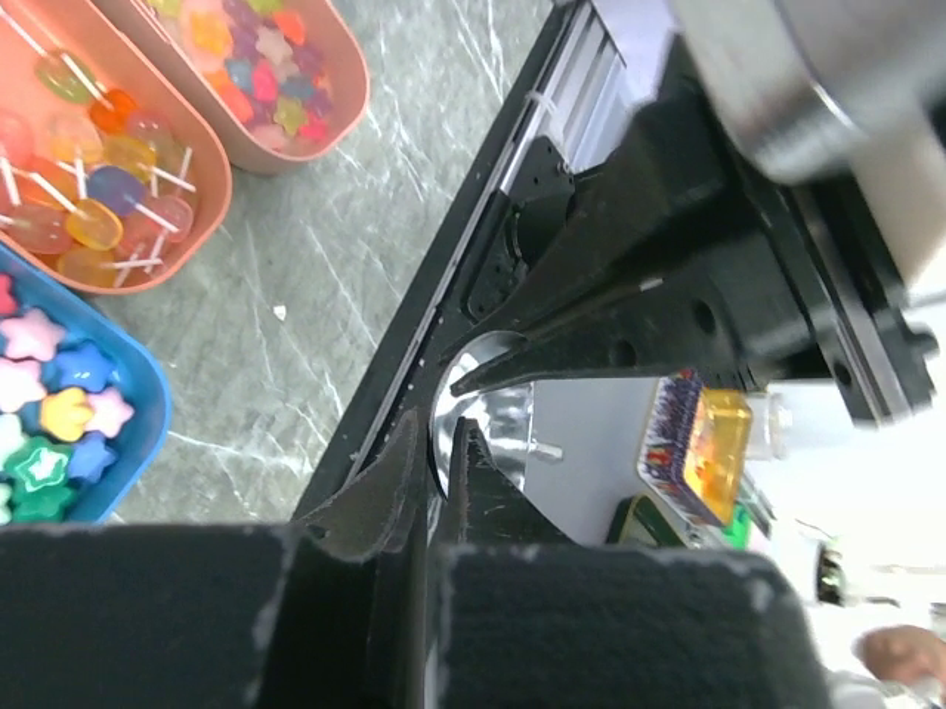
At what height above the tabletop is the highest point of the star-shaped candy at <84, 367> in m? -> Its top is 0.020 meters up.
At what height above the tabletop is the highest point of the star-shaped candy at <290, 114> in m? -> Its top is 0.019 meters up.
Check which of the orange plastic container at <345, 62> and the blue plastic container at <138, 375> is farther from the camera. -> It would be the orange plastic container.
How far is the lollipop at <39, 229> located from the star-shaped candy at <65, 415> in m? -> 0.081 meters or so.
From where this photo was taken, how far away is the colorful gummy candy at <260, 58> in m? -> Somewhere near 0.327 meters.
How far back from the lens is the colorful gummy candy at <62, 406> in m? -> I'd estimate 0.252 meters.
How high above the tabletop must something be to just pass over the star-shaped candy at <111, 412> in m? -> Its top is 0.021 meters up.
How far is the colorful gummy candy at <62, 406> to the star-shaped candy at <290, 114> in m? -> I get 0.200 meters.
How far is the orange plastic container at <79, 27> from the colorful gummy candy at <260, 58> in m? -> That's roughly 0.093 meters.
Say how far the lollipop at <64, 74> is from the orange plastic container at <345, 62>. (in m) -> Looks like 0.149 meters.
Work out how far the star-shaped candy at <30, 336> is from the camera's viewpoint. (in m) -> 0.245 meters.
